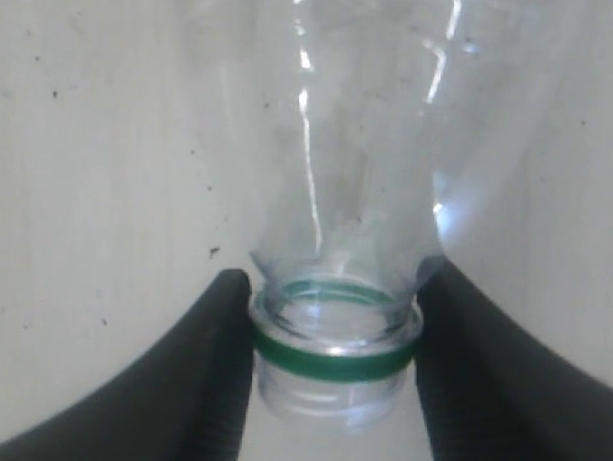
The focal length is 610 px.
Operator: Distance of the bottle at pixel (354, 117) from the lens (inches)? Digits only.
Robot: 5.2
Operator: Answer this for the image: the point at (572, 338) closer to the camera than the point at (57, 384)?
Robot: Yep.
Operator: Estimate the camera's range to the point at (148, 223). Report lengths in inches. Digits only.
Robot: 6.2
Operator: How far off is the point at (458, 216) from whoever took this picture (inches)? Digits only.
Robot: 5.2
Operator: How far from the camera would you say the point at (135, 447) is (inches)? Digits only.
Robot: 2.7
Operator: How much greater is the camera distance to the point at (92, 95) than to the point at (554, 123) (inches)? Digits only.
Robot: 1.2
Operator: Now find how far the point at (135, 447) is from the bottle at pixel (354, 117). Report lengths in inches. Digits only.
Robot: 3.3
